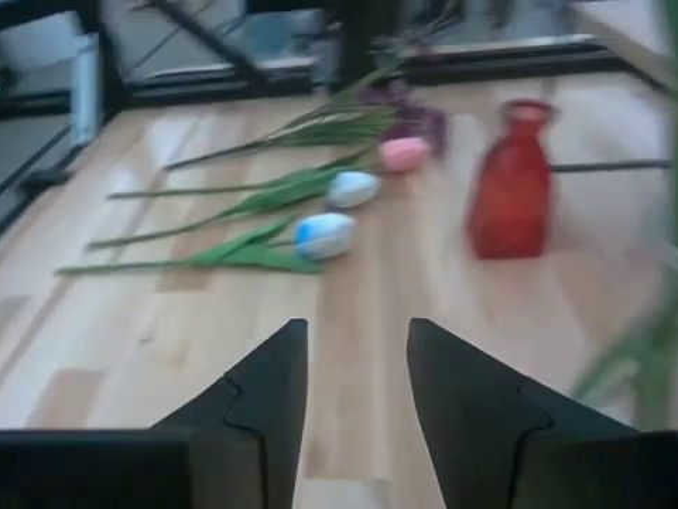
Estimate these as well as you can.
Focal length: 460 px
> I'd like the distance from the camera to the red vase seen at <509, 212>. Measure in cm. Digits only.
33.5
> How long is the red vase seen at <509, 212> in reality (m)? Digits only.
0.114
